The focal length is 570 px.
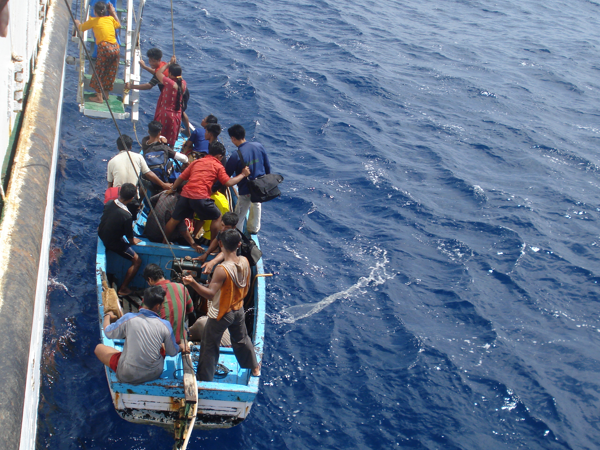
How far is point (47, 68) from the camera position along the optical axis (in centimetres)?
666

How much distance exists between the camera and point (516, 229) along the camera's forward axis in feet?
38.5

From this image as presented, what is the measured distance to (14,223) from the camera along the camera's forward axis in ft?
13.0

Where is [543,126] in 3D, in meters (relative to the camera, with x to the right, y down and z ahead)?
(7.00, -2.84, 16.48)

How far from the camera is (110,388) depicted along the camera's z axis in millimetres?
5886

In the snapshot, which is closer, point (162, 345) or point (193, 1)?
point (162, 345)

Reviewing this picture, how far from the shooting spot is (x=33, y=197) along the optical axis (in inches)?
170

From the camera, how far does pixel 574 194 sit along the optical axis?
13.4 metres

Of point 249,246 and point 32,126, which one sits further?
point 249,246

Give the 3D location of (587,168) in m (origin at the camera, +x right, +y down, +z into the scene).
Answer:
(7.34, -1.44, 14.65)

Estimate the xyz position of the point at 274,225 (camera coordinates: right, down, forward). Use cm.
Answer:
(-49, 0, 1090)

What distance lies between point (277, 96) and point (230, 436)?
11115mm

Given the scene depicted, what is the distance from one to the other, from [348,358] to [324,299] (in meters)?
1.28

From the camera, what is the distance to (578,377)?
8453 millimetres

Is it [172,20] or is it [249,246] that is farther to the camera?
[172,20]

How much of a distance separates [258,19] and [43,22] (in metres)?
14.2

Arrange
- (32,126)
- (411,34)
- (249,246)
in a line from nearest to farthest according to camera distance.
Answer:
(32,126)
(249,246)
(411,34)

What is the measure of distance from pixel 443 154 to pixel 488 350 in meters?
6.77

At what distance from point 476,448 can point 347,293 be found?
10.3 feet

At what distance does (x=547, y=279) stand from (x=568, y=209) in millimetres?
3113

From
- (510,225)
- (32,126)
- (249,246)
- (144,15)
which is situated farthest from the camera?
(144,15)

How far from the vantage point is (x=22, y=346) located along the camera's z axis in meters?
3.31

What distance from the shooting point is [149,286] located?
6401 millimetres
